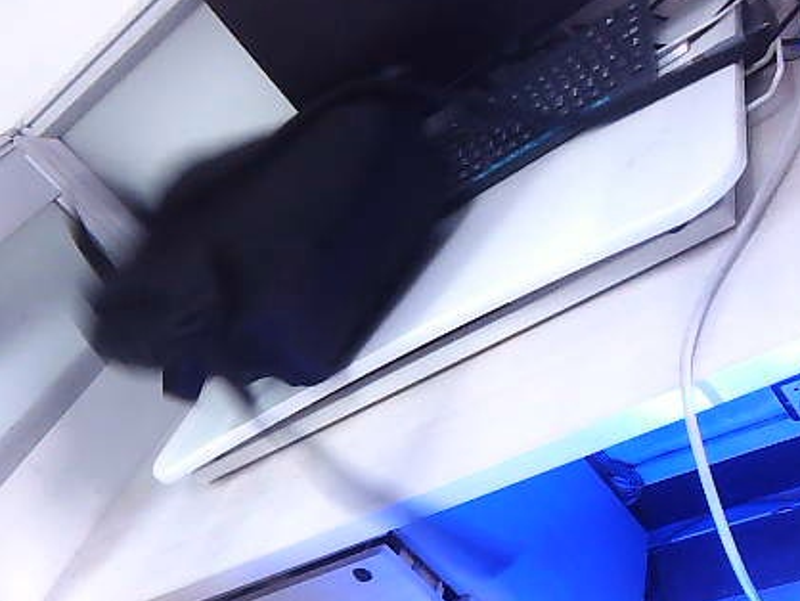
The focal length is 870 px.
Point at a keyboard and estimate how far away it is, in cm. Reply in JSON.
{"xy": [533, 104], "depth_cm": 92.8}
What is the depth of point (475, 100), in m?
0.989
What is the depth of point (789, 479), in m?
1.476
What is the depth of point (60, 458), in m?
1.202
